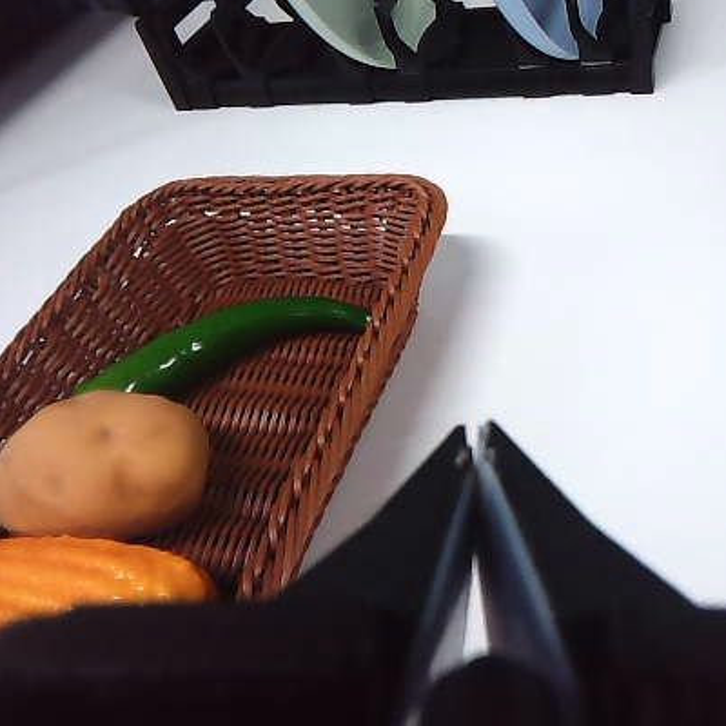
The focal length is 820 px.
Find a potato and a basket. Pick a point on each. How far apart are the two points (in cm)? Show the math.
Potato: pixel (109, 463), depth ≈ 32.2 cm
Basket: pixel (198, 245), depth ≈ 47.9 cm
Offset across the image ≈ 9.5 cm
Depth offset = 47.9 - 32.2 = 15.7 cm
Straight-line distance = √(offset across the image² + depth offset²) = √(9.5² + 15.7²) = 18.4 cm
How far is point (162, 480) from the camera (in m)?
0.325
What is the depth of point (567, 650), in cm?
6.9
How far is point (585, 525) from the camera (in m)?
0.096
